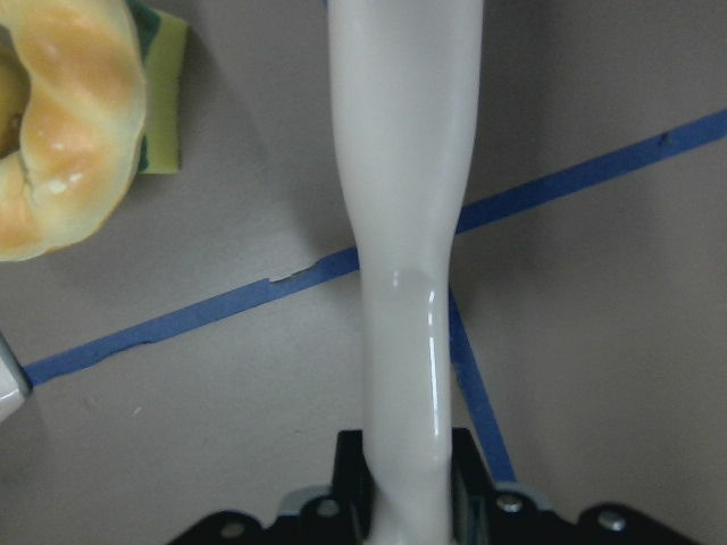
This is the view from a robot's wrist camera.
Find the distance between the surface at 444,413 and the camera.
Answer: 0.139 m
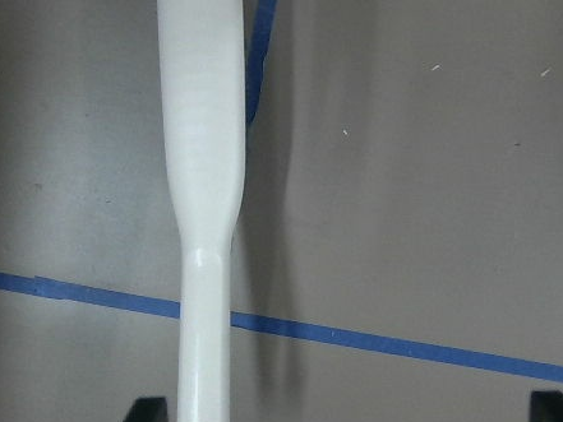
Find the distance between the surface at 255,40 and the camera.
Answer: 0.317 m
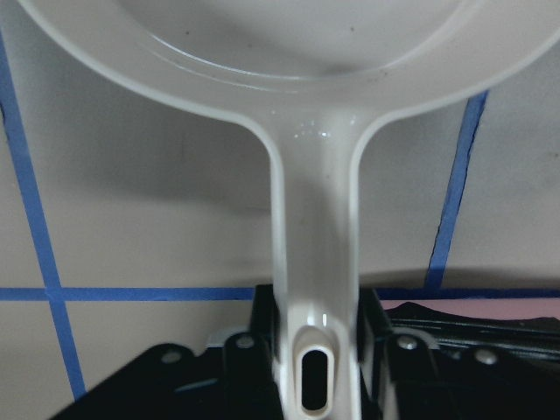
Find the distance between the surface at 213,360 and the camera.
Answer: 0.107 m
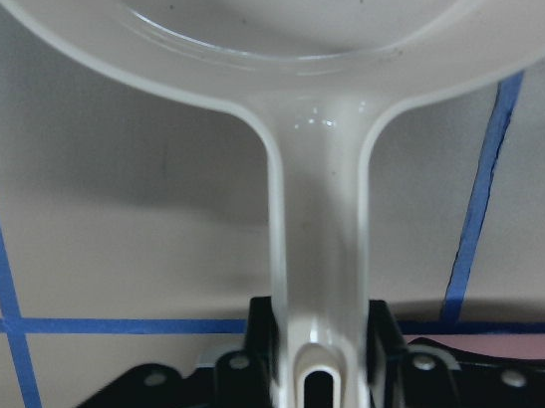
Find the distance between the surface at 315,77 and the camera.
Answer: 0.179 m
